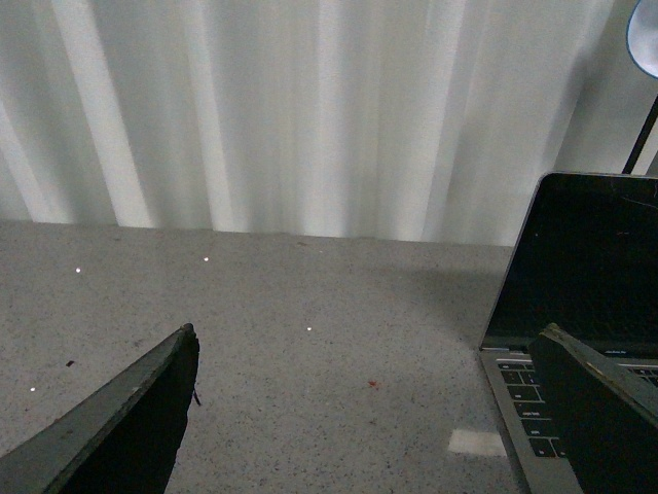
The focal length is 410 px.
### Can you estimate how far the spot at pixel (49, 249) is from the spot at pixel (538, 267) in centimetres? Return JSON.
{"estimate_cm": 62.7}

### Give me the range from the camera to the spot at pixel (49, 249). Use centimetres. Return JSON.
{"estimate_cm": 58.3}

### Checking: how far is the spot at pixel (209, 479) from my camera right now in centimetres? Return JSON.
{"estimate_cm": 31.2}

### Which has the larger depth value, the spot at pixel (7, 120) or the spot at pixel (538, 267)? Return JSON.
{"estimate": "spot at pixel (7, 120)"}

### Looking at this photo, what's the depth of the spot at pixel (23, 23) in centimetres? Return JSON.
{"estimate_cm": 51.2}

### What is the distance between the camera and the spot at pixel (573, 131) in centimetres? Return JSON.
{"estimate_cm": 55.3}

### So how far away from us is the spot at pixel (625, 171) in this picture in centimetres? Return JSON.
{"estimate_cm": 48.9}

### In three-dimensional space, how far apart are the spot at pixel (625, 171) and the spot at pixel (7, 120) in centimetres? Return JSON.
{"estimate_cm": 80.5}

